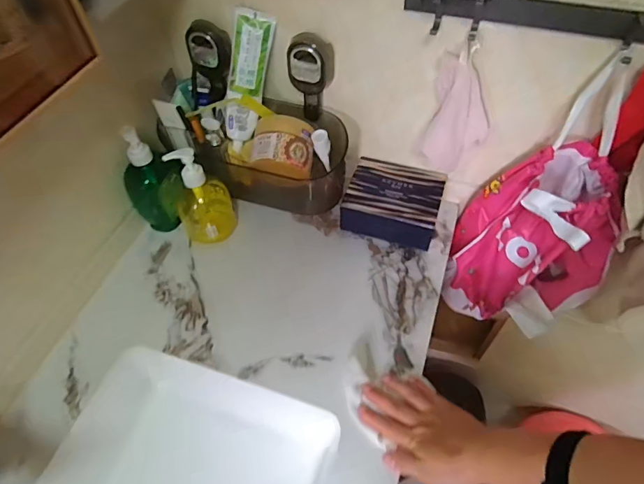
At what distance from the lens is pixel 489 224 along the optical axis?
667mm

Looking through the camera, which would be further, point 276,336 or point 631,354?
point 631,354

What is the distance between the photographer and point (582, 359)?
4.035ft

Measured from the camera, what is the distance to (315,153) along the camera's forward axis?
26.34 inches

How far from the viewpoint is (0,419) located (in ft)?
1.783

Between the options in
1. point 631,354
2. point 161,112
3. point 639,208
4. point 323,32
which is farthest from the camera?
point 631,354

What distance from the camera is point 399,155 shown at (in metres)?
0.687

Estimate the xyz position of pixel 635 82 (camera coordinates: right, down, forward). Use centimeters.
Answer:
(37.0, -18.8, 49.3)

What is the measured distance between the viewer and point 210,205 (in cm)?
72.7

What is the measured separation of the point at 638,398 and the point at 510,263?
2.842ft

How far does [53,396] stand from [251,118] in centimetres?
47.5

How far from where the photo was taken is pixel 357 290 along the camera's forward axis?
658 millimetres

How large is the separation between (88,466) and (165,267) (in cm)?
28.6

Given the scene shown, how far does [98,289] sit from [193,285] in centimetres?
14.4

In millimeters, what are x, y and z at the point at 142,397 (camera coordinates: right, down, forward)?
(-270, 235, 657)

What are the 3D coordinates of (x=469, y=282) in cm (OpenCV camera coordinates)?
(25.2, 6.9, 72.9)

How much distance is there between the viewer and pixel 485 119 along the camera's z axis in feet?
1.927

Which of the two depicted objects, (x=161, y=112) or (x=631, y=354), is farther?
(x=631, y=354)

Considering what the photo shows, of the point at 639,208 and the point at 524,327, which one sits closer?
the point at 639,208

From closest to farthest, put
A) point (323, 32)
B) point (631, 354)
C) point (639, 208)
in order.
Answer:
point (639, 208) → point (323, 32) → point (631, 354)

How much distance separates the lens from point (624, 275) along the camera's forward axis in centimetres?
68.5

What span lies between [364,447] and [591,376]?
1032 mm

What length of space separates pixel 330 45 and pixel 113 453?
644 mm
